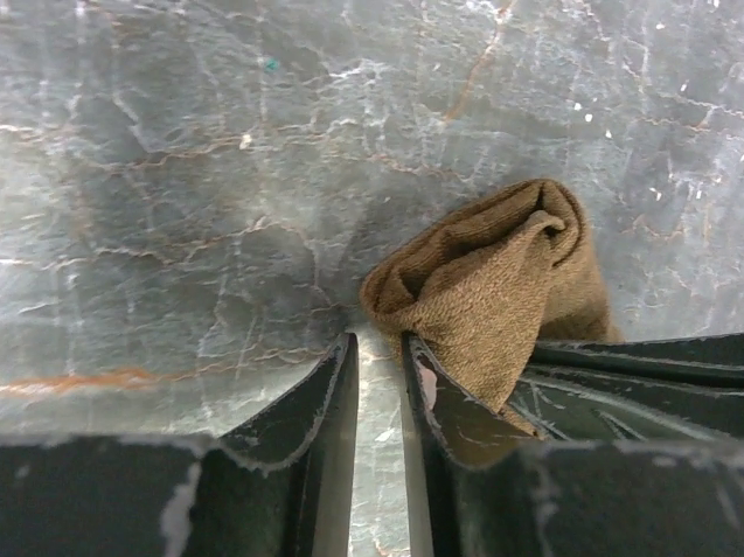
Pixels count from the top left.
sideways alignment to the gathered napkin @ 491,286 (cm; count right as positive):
3.1
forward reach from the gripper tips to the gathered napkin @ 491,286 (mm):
5
